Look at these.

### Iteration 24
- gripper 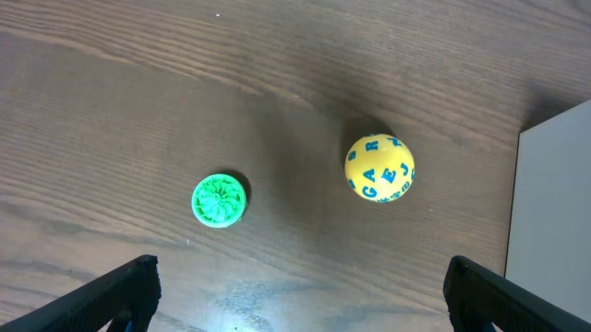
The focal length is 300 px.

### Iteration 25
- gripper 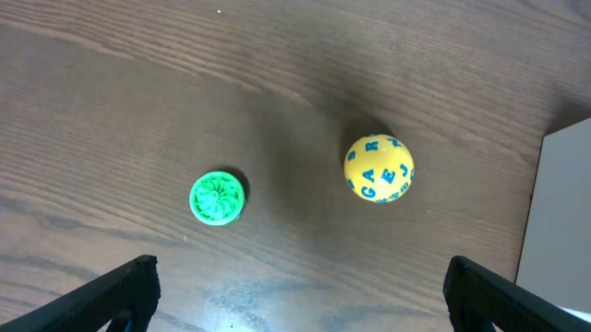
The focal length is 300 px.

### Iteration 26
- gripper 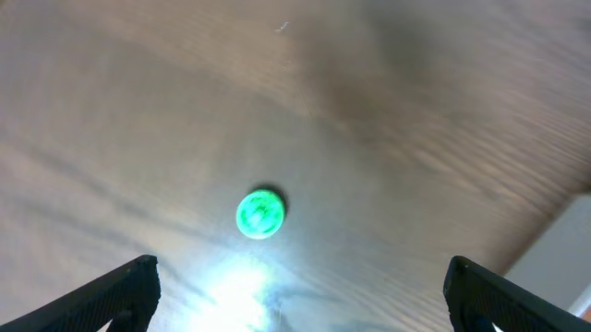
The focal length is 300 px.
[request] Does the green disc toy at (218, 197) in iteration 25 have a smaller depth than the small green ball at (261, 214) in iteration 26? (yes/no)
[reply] Yes
